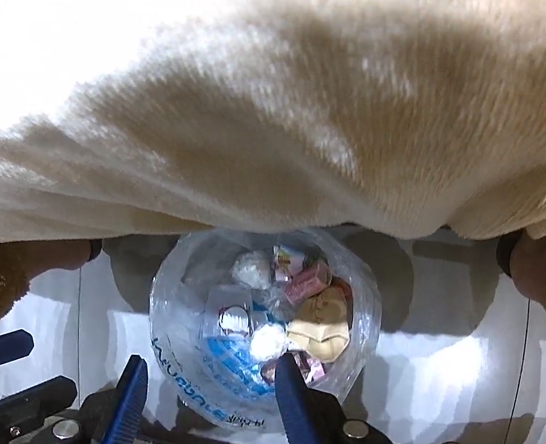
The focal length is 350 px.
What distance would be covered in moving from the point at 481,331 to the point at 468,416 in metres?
0.127

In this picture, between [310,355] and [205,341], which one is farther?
[205,341]

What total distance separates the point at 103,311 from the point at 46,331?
7.55 inches

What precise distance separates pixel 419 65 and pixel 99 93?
0.064 metres

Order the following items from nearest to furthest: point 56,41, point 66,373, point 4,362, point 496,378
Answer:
point 56,41
point 4,362
point 496,378
point 66,373

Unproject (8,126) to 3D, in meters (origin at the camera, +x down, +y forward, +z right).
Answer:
(-0.030, 0.072, -0.070)

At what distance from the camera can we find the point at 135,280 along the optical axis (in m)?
0.572

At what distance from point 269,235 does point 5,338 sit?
0.338m

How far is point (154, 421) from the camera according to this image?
1.678ft

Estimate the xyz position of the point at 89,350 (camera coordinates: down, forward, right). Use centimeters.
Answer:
(24.9, 57.6, -35.9)

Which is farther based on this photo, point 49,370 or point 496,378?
point 49,370

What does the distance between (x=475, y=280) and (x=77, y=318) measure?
2.342ft

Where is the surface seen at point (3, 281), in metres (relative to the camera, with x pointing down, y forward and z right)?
(0.060, 0.314, -0.317)

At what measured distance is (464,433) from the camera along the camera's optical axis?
1.266ft

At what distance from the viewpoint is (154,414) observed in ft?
1.687

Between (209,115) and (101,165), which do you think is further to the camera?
(101,165)

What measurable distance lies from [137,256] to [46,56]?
562 millimetres

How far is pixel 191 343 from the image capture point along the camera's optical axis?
0.424 m

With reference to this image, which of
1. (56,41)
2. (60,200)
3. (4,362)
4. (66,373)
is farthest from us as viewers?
(66,373)

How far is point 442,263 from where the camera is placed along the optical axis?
0.443 meters

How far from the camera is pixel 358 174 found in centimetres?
9.1

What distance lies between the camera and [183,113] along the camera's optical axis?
0.233 ft

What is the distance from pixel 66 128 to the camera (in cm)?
7.3
